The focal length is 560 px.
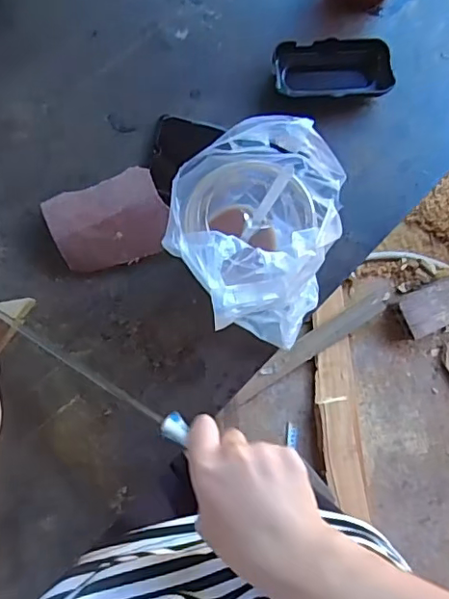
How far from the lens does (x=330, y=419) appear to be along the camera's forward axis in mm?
1176

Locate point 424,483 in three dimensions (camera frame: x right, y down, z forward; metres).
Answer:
(0.446, 0.411, 1.247)

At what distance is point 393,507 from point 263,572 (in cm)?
98.7

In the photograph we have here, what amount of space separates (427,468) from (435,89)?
0.964 metres

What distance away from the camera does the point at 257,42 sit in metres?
0.508

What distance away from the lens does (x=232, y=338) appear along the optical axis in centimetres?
48.5

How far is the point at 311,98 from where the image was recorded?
503 mm

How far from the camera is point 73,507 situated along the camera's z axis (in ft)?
1.509

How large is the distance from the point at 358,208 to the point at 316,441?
0.803 metres

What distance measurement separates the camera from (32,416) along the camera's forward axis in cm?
46.5

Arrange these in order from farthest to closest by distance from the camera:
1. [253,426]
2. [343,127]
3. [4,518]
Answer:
[253,426] → [343,127] → [4,518]

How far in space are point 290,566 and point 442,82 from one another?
1.452 ft

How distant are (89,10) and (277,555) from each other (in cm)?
46.4

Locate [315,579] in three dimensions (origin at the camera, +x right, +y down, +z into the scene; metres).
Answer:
(0.055, 0.168, 0.339)

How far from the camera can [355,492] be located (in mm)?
1170

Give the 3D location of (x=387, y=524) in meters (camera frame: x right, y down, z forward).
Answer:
(0.355, 0.489, 1.221)

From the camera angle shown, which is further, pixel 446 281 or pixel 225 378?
pixel 446 281

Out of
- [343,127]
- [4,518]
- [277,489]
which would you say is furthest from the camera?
[343,127]

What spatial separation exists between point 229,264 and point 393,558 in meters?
0.295

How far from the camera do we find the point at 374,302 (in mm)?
1219

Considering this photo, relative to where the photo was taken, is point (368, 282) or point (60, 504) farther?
point (368, 282)

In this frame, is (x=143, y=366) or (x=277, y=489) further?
(x=143, y=366)

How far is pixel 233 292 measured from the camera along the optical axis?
0.337 m
